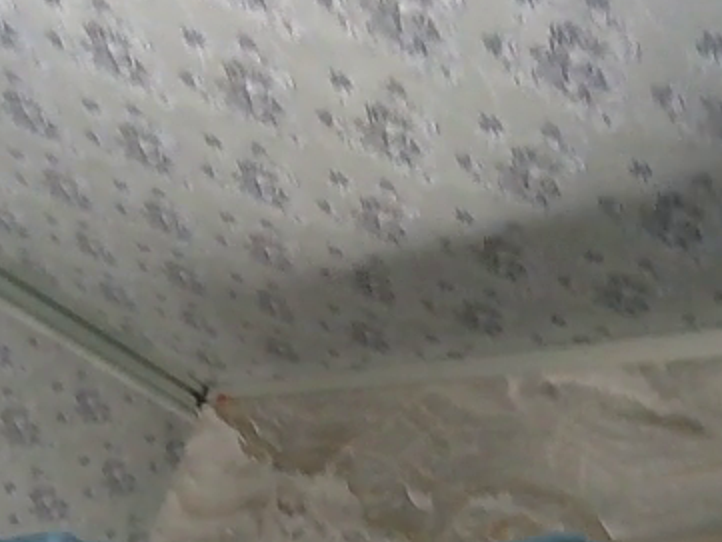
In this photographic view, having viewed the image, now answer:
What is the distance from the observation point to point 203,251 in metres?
0.644

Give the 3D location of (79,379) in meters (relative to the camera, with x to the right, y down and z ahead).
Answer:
(-0.307, 0.117, 0.825)

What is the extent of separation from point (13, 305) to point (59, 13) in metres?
0.411

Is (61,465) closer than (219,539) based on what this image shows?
No

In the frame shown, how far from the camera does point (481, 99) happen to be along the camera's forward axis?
1.417 ft

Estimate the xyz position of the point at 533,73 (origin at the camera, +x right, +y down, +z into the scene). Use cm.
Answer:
(8.5, -9.8, 41.0)

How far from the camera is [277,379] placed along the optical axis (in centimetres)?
80.3

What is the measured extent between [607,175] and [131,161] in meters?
0.324

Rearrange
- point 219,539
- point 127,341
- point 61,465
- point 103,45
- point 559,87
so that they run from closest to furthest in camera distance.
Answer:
point 559,87
point 103,45
point 219,539
point 61,465
point 127,341

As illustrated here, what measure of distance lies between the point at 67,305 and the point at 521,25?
0.594 meters

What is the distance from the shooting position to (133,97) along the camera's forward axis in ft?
1.652

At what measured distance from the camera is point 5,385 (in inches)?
30.03

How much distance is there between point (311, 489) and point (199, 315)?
203 mm

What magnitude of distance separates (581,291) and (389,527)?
0.230 metres

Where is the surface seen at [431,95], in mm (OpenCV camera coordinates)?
(37, -95, 440)

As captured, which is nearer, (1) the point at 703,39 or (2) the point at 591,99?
(1) the point at 703,39

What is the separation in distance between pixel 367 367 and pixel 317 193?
0.776ft

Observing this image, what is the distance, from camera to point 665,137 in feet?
1.381

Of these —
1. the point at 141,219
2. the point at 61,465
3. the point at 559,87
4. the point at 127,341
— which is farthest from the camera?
the point at 127,341

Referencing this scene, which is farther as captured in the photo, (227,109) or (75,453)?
(75,453)

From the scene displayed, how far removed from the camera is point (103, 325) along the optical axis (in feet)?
2.743

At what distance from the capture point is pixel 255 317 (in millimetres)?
722

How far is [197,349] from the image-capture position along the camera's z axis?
82.1 cm
